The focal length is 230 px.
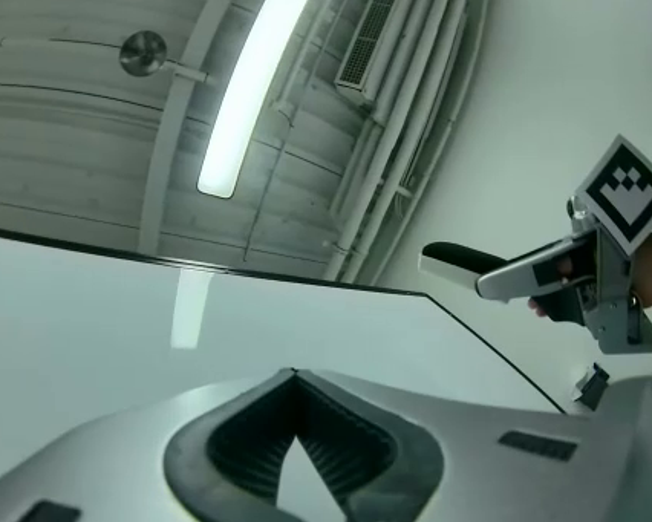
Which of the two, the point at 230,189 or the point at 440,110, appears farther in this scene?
the point at 440,110

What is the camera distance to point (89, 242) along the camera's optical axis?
1.02 metres

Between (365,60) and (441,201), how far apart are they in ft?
3.45

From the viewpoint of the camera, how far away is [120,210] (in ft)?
3.47

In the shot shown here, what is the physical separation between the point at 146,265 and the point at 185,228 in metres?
1.29

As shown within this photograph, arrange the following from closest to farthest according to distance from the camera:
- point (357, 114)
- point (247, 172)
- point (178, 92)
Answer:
1. point (178, 92)
2. point (247, 172)
3. point (357, 114)

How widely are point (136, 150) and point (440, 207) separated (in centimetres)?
196.4

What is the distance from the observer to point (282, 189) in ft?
4.98

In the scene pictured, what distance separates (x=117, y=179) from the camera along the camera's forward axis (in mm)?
976

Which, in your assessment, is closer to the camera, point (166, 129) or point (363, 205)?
point (166, 129)

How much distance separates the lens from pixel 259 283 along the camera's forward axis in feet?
1.11

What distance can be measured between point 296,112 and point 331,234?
968mm

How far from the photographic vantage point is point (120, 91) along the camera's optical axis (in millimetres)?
770

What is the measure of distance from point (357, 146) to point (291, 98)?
56.8 centimetres

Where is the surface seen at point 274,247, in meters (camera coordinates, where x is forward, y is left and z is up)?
(1.707, 0.385, 0.105)

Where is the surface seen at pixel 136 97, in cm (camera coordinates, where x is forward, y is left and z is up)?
(83.6, 98.0, 89.8)

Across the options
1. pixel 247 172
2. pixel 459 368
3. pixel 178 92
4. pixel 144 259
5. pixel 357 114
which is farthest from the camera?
pixel 357 114

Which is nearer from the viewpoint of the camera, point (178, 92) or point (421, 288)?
point (178, 92)

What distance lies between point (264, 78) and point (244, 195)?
0.72 meters

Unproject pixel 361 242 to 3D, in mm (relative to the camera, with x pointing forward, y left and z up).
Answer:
(1601, -250, 127)

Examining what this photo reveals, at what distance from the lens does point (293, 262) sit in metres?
1.85

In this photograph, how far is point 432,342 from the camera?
390 mm

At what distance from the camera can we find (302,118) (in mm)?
1353
